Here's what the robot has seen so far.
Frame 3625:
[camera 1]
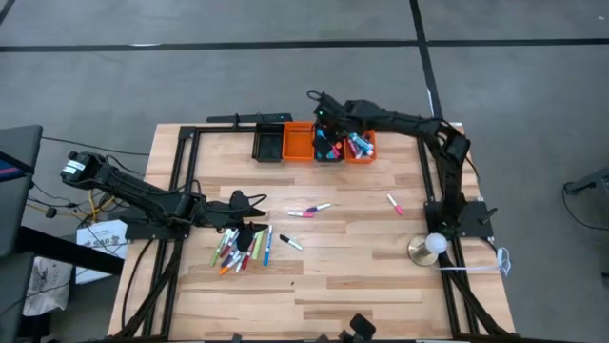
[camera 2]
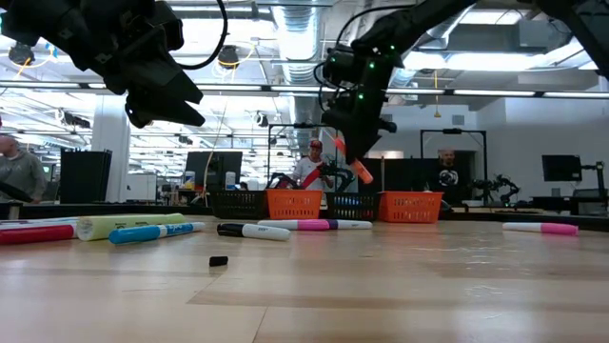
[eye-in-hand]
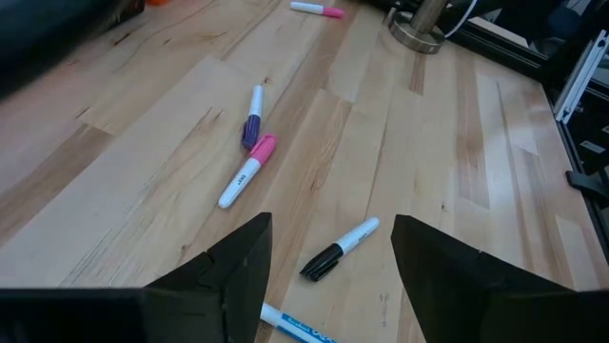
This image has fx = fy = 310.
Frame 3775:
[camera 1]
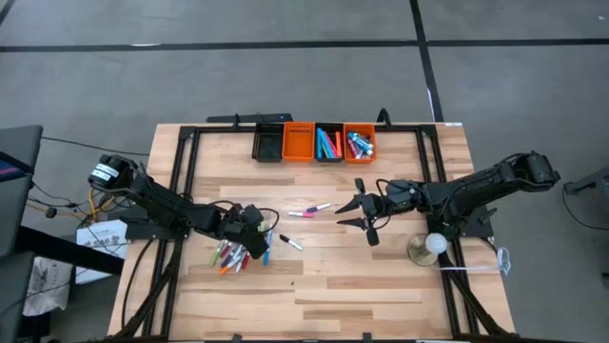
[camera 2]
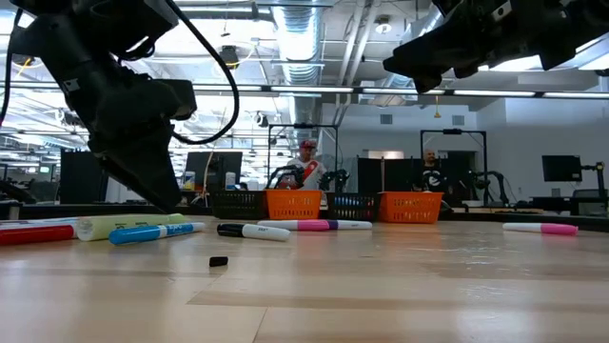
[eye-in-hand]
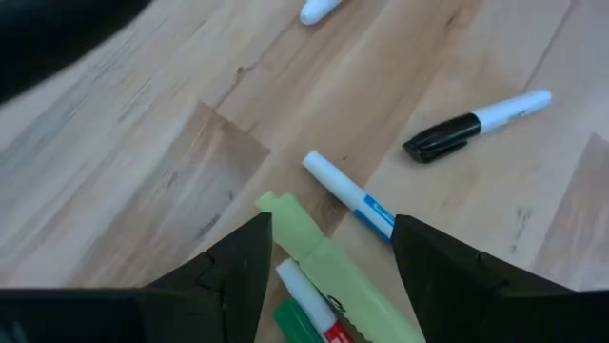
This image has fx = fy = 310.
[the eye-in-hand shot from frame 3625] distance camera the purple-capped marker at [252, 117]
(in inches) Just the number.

11.6

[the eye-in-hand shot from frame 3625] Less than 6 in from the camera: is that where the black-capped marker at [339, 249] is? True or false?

False

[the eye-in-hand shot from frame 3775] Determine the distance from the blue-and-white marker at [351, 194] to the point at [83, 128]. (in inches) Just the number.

4.7

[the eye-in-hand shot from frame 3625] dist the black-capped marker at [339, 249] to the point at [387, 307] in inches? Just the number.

2.2

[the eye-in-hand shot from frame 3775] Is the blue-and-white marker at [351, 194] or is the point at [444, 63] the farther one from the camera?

point at [444, 63]

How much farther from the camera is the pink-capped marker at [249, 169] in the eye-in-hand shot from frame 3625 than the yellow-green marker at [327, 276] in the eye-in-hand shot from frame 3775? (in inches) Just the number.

5.3

